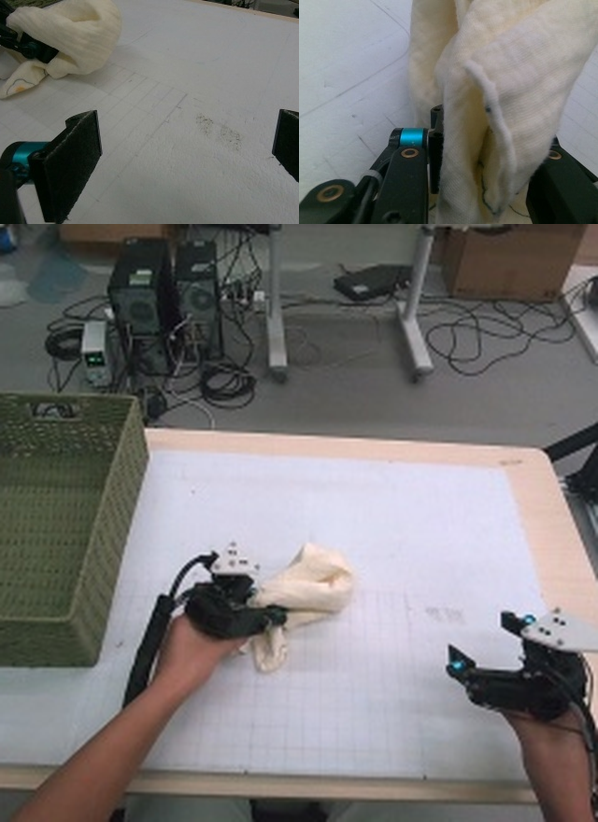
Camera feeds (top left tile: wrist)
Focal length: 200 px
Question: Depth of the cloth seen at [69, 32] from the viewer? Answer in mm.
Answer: I'd say 226 millimetres.

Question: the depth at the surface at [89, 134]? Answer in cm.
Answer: 9.0 centimetres, roughly.

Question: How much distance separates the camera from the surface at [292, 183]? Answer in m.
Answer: Approximately 0.153 metres.

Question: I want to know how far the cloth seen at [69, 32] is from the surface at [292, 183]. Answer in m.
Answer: Straight line: 0.257 metres.

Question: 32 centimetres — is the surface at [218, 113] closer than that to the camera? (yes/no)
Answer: yes

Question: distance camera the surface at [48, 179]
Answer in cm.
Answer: I'd say 6.2 centimetres.

